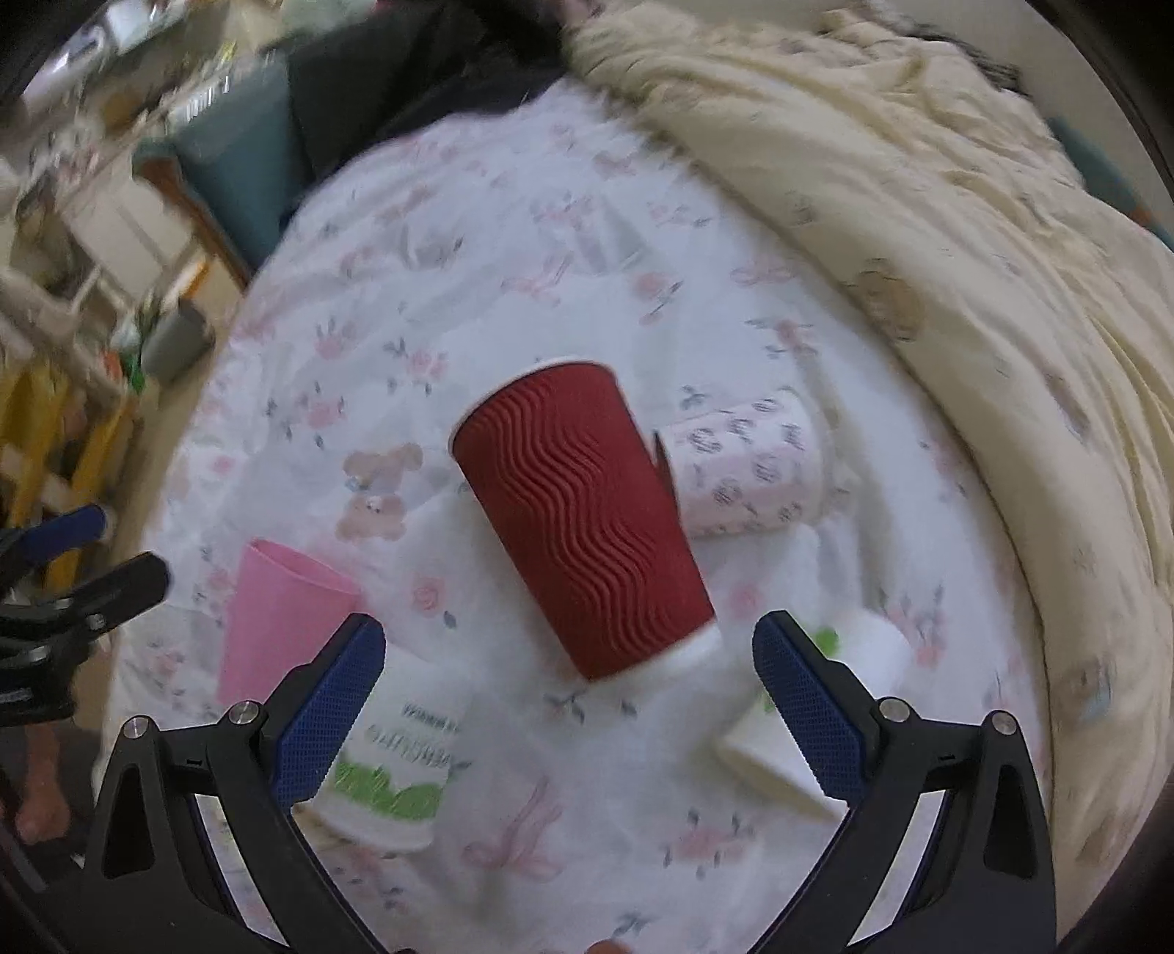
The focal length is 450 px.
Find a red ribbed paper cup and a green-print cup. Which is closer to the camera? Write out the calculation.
Red ribbed paper cup: at (552, 455), depth ≈ 17.2 cm
Green-print cup: at (381, 793), depth ≈ 13.5 cm
Compare the depths: 13.5 < 17.2
Closer to the camera: green-print cup
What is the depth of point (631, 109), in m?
0.421
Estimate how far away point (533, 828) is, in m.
0.174
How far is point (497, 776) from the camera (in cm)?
18.6
